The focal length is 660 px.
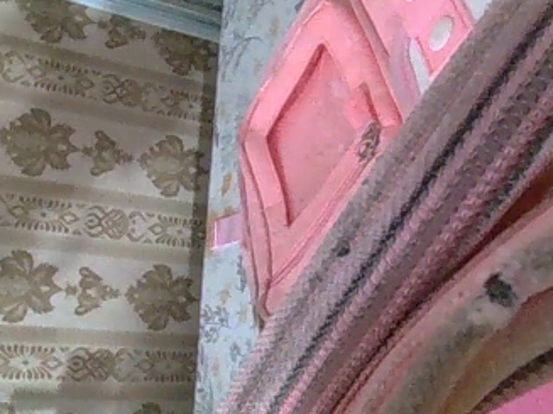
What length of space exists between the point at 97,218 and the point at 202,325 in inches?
6.20

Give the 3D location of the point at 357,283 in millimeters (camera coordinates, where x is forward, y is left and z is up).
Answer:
(76, -9, -9)

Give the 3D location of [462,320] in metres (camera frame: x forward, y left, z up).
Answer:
(0.065, -0.019, -0.011)

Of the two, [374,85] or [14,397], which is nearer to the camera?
[374,85]

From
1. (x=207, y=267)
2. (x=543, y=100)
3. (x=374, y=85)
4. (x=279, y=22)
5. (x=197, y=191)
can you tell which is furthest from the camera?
(x=197, y=191)

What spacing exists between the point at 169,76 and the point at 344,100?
18.05 inches

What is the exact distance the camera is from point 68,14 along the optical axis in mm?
704

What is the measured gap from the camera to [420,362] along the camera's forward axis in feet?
0.218

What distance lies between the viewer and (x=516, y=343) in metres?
0.069

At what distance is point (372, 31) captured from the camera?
29.6cm

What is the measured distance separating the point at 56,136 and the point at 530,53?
0.658m

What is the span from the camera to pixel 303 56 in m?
0.351

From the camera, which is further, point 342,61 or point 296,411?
point 342,61

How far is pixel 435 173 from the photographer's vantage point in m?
0.072

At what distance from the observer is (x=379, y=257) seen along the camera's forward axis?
0.243 feet

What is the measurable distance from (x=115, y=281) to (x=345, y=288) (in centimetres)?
63.1

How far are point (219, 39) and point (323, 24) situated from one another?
0.455m

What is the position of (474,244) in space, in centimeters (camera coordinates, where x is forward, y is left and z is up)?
(7.3, -2.2, -0.4)

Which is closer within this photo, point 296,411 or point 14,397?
point 296,411

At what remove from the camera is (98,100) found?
70.4 centimetres

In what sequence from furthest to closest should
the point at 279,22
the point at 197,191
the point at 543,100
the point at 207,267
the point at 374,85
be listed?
1. the point at 197,191
2. the point at 207,267
3. the point at 279,22
4. the point at 374,85
5. the point at 543,100

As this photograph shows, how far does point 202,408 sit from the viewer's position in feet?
1.971

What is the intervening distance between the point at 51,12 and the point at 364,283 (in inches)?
27.38
